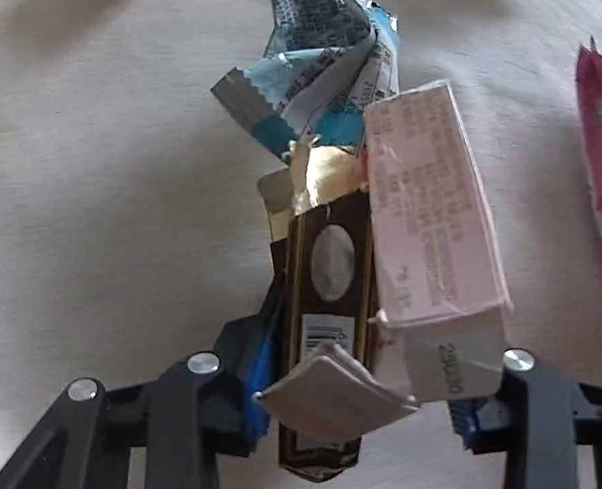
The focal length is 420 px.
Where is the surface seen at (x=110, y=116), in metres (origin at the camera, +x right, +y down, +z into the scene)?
(-0.082, -0.050, 0.157)

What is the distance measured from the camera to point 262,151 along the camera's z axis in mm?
161

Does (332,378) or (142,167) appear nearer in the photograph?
(332,378)

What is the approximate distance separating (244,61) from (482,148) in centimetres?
11.4

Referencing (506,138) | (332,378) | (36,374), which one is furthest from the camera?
(506,138)

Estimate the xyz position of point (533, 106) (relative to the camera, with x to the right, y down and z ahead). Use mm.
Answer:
(118, -69, 181)

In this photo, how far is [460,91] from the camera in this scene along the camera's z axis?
177 mm

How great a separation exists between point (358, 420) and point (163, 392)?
0.128 feet

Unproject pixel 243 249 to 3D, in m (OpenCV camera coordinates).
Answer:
(-0.021, 0.002, 0.153)

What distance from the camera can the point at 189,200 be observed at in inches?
6.09

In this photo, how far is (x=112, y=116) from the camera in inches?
6.18

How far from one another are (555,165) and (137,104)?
7.76 inches

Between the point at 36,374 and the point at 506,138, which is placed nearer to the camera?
the point at 36,374

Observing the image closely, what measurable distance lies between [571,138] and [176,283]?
0.201 meters

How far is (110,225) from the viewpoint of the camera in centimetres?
14.9

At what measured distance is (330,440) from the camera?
0.277 ft

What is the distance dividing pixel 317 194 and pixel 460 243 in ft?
0.131

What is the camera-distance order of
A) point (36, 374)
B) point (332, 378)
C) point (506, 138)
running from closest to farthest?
point (332, 378) → point (36, 374) → point (506, 138)

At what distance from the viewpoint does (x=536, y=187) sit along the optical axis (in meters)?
0.172

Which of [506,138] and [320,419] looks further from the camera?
[506,138]

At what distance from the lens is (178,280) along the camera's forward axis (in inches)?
5.86

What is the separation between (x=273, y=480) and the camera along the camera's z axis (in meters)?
0.139

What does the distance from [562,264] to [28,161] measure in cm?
24.2
